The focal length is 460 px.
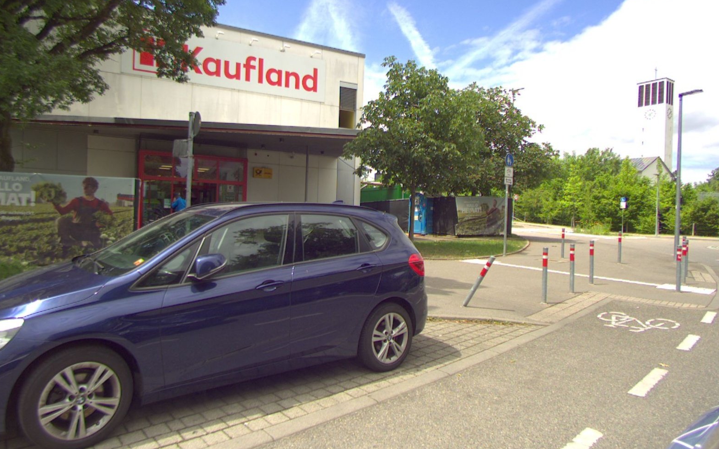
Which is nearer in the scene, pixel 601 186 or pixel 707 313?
pixel 707 313

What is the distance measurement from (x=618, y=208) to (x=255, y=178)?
119 feet

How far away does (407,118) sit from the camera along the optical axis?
14051 mm

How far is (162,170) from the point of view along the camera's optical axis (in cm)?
2461

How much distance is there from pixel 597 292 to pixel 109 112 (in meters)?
20.8

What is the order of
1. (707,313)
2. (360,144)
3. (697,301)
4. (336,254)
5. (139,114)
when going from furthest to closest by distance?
1. (139,114)
2. (360,144)
3. (697,301)
4. (707,313)
5. (336,254)

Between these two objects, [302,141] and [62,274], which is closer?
[62,274]

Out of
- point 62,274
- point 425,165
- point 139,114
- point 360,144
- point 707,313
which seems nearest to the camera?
point 62,274

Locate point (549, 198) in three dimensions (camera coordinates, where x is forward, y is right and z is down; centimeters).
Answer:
(5331, 2119, -283)

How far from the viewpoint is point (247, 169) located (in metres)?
23.8

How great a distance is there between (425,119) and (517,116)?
987cm

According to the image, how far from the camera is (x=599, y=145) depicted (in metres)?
61.0

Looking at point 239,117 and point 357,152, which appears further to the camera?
point 239,117

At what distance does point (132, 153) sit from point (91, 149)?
5.77ft

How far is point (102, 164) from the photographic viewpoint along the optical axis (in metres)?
20.4

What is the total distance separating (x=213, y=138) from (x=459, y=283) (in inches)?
613

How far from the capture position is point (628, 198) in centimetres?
4461

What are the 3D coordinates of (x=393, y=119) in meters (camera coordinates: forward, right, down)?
(16.65, 1.19, -3.67)

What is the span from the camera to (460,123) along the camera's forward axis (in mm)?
16994

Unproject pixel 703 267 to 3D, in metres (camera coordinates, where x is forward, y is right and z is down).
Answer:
(13.71, 9.58, 1.13)

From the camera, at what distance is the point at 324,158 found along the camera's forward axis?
26.1 m

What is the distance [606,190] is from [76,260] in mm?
50038

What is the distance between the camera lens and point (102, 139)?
2036 cm
